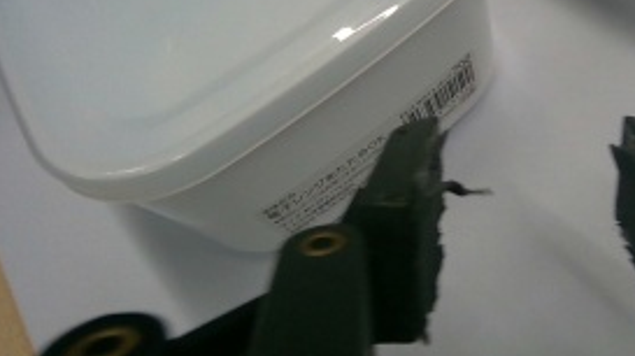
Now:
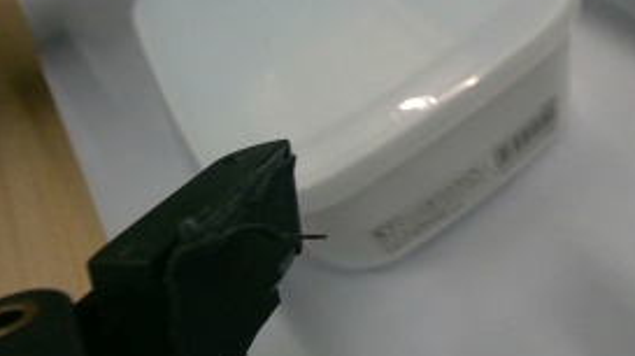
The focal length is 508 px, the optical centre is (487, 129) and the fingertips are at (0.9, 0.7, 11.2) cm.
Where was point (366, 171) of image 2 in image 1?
[245, 138]
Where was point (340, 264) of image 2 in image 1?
[239, 247]
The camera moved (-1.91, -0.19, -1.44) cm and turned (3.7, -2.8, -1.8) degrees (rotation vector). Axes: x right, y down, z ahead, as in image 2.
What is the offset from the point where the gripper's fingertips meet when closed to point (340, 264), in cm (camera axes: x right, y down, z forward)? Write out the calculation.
In image 1: (239, 247)
Lens distortion: small
Without the rotation = (239, 247) rotated by (-3.7, 2.8, 1.8) degrees = (261, 272)
Shift in x = 261 - 340 = -79 px
Pixels from centre = 261 - 487 = -226 px
Depth = (focal length × move right - pixels from centre × move ahead) / shift = (508 × (-1.91) - (-226) × (-1.44)) / (-79) = (-970.28 - 325.44) / (-79) = -1295.72 / (-79) = 16.4 cm
Right of the camera = (x - centre x) × depth / focal length = (340 - 487) × 16.4 / 508 = -4.7 cm
Down from the camera = (y - centre y) × depth / focal length = (264 - 129) × 16.4 / 508 = 4.4 cm
Offset = (right, down, depth) - fingertips = (-4.7, 4.4, 16.4) - (0.9, 0.7, 11.2) = (-5.6, 3.7, 5.2) cm
Between the fingers? no
